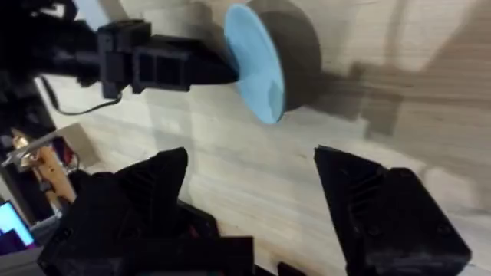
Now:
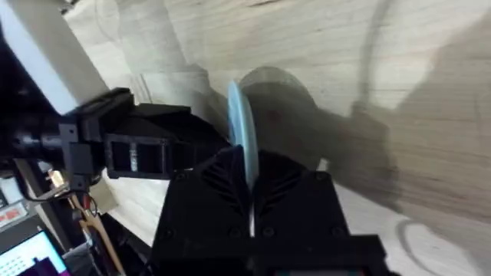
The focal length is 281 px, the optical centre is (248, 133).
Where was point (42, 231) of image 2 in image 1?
[6, 203]
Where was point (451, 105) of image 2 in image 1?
[405, 12]
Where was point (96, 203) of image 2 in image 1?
[79, 157]
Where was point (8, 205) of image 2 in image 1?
out of view
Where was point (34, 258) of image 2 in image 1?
[0, 230]
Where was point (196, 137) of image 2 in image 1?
[200, 58]
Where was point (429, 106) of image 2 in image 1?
[390, 16]
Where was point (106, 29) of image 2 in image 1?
out of view
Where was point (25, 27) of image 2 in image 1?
out of view
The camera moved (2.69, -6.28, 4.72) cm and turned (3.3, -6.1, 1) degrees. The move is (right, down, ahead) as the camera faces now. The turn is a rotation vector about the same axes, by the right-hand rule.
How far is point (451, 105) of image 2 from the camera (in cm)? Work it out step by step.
Match in image 1: (405, 12)
Lens distortion: small
With the camera's turn undone = (405, 12) rotated by (-3.3, 6.1, -1) degrees = (440, 20)
Shift in y = 20 - 105 = -85 px
Pixels from centre = 20 - 133 = -113 px
Depth = (focal length * move down - pixels from centre * move ahead) / shift = (281 * (-6.28) - (-113) * 4.72) / (-85) = (-1764.68 - (-533.36)) / (-85) = -1231.32 / (-85) = 14.5 cm
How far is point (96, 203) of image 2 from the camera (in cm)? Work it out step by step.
Match in image 1: (79, 157)
Lens distortion: small
With the camera's turn undone = (79, 157) rotated by (-3.3, 6.1, -1) degrees = (117, 174)
Shift in y = 174 - 203 = -29 px
Pixels from centre = 174 - 133 = 41 px
Depth = (focal length * move down - pixels from centre * move ahead) / shift = (281 * (-6.28) - 41 * 4.72) / (-29) = (-1764.68 - 193.52) / (-29) = -1958.2 / (-29) = 67.5 cm
